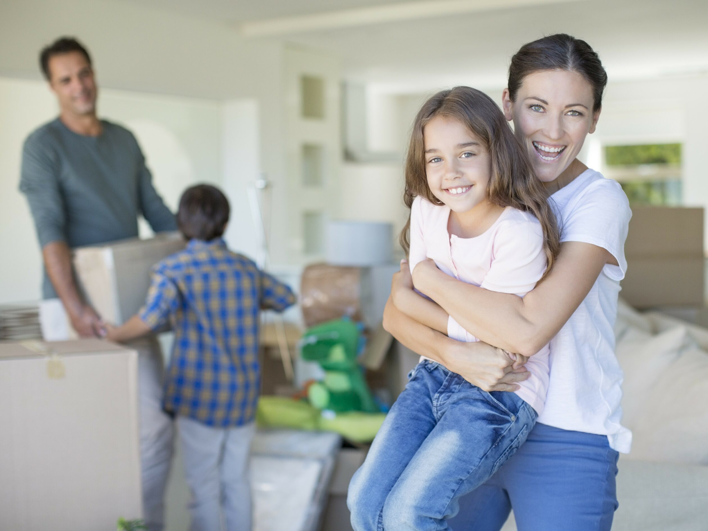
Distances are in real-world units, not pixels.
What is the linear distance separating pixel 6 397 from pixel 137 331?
28.3 inches

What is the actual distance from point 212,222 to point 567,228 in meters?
1.44

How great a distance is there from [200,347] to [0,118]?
334 centimetres

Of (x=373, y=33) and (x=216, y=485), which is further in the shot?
(x=373, y=33)

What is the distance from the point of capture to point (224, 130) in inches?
238

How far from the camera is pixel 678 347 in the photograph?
6.71 ft

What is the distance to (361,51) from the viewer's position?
6742 mm

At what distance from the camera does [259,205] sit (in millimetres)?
3415

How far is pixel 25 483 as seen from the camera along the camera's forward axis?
1389 mm

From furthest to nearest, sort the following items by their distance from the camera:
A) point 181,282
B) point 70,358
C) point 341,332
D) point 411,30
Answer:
point 411,30
point 341,332
point 181,282
point 70,358

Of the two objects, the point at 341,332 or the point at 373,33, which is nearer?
the point at 341,332

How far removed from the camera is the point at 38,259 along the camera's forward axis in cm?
489

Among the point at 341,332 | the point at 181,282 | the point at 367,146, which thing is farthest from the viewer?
the point at 367,146

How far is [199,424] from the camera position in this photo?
2.25 meters

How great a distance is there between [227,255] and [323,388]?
2.46 ft

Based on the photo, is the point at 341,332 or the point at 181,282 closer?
the point at 181,282

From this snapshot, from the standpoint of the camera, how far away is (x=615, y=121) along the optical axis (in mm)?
8822

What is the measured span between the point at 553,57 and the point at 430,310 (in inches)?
16.6

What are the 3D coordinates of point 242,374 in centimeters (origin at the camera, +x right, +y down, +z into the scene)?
(-36, 35, 227)

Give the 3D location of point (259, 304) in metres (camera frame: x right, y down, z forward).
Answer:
(-0.32, 0.13, 2.36)

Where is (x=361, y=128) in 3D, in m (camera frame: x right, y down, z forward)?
(0.09, -1.57, 8.00)

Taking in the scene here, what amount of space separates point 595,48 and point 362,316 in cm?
491

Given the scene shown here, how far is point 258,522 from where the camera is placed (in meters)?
2.47
